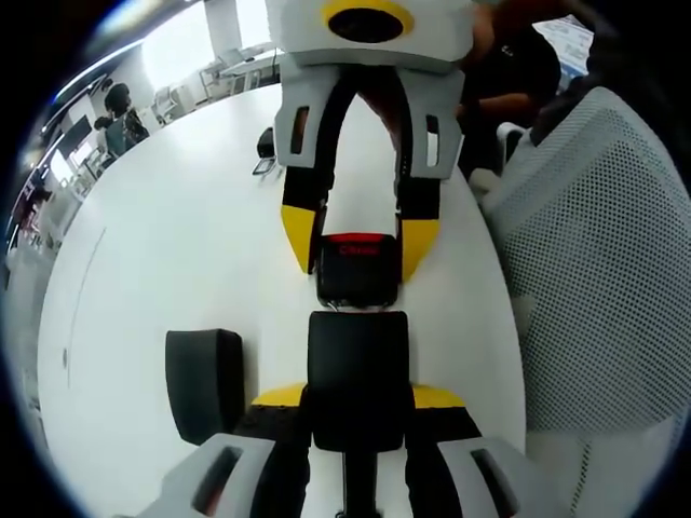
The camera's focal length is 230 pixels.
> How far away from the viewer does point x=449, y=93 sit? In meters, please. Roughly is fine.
0.08 meters
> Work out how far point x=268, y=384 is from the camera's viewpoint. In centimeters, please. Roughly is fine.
12 centimeters
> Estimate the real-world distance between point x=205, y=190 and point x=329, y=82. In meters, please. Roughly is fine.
0.20 meters
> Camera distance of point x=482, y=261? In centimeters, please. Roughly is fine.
16 centimeters
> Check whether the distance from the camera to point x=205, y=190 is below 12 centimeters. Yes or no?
No
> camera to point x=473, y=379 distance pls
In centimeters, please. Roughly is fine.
12 centimeters
